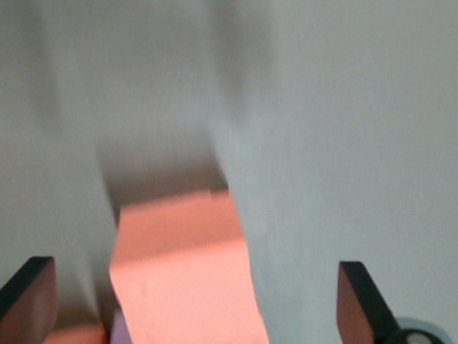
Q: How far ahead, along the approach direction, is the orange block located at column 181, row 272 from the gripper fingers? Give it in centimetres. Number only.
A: 2.1
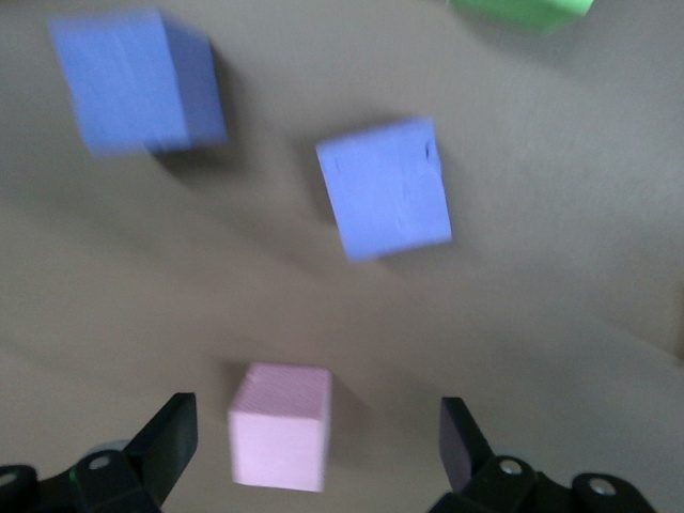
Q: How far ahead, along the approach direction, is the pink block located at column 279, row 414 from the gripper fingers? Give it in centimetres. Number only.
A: 10.1
